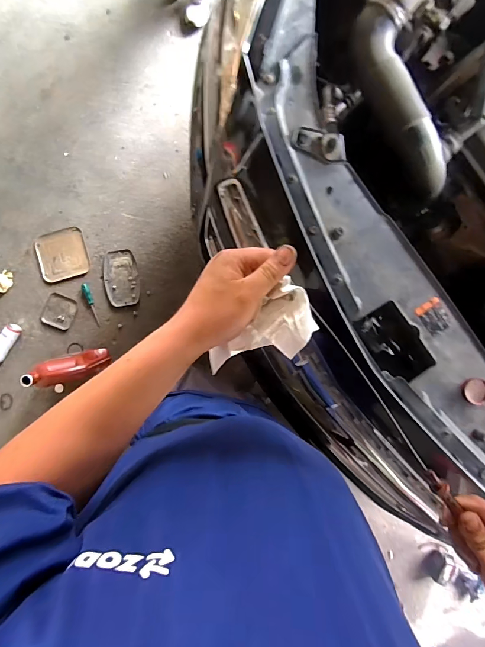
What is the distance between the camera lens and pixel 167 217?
1501mm

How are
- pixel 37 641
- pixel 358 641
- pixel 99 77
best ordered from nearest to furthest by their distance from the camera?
pixel 37 641 < pixel 358 641 < pixel 99 77

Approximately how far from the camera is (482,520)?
1.342 ft

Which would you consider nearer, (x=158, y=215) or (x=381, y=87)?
(x=381, y=87)

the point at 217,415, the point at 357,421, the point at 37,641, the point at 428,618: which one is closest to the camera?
the point at 37,641

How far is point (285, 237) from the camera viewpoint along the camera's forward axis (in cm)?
70.8

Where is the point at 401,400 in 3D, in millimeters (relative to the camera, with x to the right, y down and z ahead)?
(259, 123, 580)

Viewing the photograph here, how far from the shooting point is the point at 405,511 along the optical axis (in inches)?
31.71

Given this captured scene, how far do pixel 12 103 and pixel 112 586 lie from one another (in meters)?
1.94

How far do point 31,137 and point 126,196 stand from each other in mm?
499

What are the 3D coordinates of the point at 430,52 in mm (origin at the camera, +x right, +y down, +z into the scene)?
(412, -596, 741)

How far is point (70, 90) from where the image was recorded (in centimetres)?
146.8

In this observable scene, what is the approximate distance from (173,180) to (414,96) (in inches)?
43.51

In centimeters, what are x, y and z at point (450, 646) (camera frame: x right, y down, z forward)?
(92.3, 143.0, 164.9)

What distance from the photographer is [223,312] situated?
32.6 cm

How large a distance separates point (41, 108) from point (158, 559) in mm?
1873

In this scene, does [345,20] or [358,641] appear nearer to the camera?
[358,641]

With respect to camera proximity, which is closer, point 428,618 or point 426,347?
point 426,347

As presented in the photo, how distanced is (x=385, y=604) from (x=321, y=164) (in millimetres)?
598

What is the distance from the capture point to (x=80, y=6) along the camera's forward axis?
4.857 ft

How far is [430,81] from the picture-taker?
2.380 ft

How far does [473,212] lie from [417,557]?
1564 mm

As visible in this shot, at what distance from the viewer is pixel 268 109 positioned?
0.57 m
